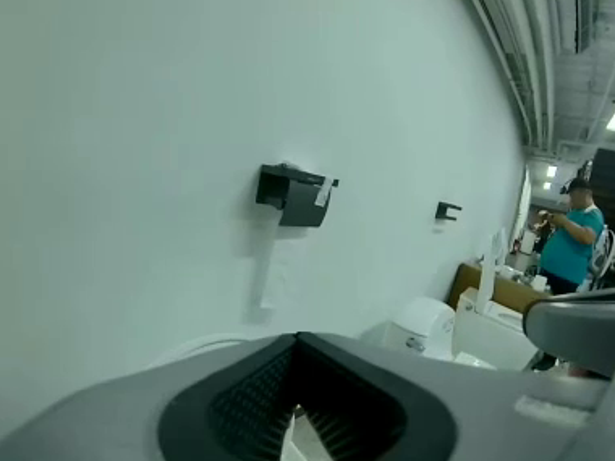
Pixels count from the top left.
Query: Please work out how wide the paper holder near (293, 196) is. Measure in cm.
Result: 18.3
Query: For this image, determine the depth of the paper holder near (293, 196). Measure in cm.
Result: 55.5
